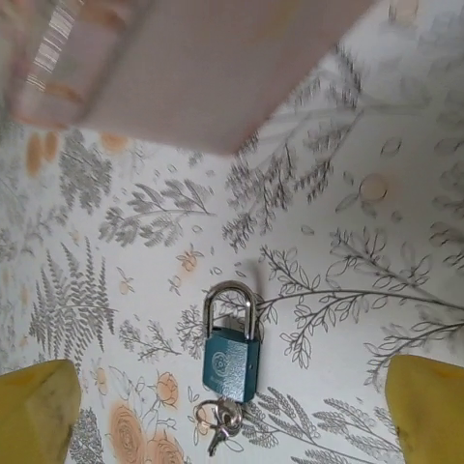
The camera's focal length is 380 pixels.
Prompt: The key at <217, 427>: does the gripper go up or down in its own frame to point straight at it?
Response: down

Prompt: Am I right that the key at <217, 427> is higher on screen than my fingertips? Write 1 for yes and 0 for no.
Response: 0

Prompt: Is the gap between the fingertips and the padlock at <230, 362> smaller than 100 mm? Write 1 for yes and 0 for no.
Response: 1

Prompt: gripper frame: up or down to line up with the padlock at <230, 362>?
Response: down

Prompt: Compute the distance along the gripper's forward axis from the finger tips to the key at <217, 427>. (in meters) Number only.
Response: 0.046

